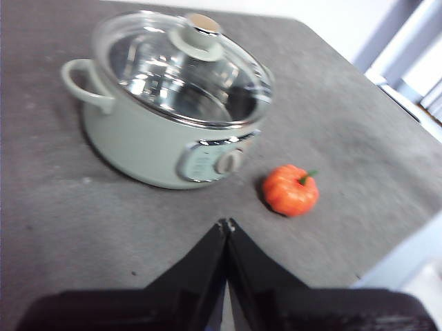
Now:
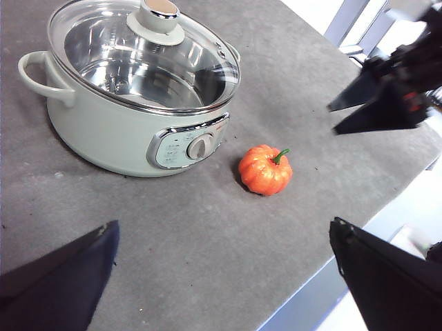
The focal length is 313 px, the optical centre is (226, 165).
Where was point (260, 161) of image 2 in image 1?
[286, 180]
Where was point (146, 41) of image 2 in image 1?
[186, 56]
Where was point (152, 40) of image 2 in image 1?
[193, 55]
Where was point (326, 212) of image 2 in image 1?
[351, 239]
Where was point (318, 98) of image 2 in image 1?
[345, 124]
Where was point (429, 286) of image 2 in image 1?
on the gripper
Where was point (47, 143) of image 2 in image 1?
[80, 148]
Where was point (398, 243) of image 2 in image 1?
[425, 278]
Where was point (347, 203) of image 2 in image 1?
[373, 232]
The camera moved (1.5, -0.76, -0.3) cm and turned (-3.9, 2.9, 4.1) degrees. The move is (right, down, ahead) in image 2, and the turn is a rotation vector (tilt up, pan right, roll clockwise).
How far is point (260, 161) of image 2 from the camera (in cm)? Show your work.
Same point in image 1: (286, 180)
Lens distortion: small
Without the rotation = (286, 180) rotated by (3.9, -2.9, -4.1) degrees = (270, 155)
Shift in x = 270 − 260 = 10 px
Pixels from centre = 270 − 226 = 44 px
Depth = (focal length × move right − pixels from centre × move ahead) ÷ shift = (313 × 1.5 − 44 × (-0.3)) ÷ 10 = (469.5 − (-13.2)) ÷ 10 = 482.7 ÷ 10 = 48.3 cm
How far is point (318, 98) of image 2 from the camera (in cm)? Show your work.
Same point in image 1: (345, 124)
Lens distortion: small
Without the rotation = (345, 124) rotated by (3.9, -2.9, -4.1) degrees = (325, 95)
Shift in x = 325 − 318 = 7 px, too small to triangulate
Depth ≈ 75.8 cm
